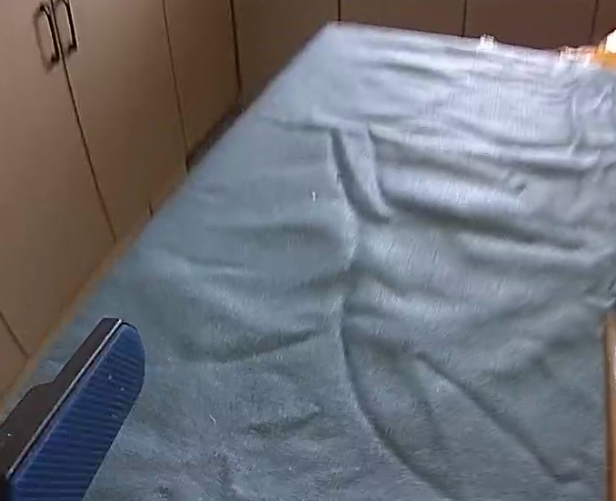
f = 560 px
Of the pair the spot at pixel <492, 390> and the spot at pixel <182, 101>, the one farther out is the spot at pixel <182, 101>.
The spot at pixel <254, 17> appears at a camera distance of 1.66 m.
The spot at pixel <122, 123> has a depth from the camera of 1.29 m.
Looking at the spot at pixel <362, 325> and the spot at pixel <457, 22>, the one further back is the spot at pixel <457, 22>.
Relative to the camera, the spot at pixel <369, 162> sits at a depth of 0.43 m.
